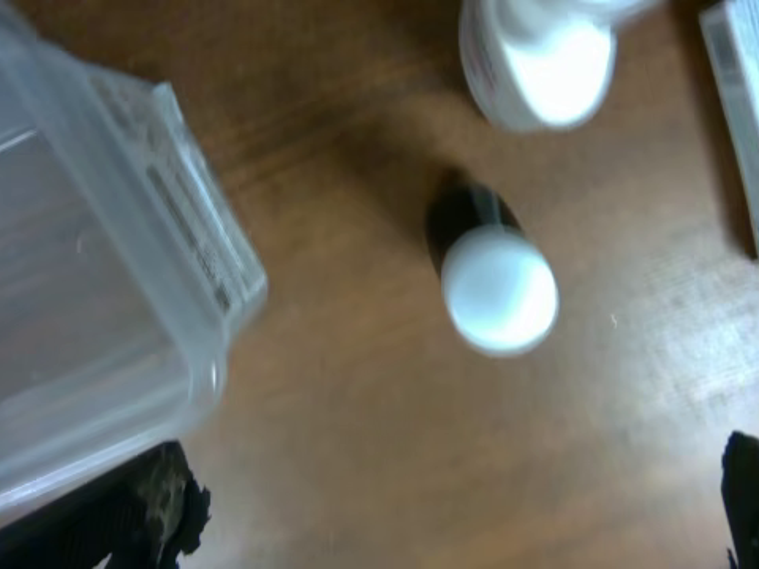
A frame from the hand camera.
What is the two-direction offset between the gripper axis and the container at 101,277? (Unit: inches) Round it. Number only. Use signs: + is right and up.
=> (-6, -1)
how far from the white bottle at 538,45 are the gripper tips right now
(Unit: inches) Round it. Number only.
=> 4
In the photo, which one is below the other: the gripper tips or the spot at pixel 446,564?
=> the spot at pixel 446,564
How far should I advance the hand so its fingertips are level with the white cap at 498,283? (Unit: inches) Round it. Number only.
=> 2
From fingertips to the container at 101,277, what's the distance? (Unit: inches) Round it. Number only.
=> 9
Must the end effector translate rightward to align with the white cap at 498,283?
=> yes
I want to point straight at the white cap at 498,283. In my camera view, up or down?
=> up
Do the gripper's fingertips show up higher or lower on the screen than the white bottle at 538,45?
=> lower
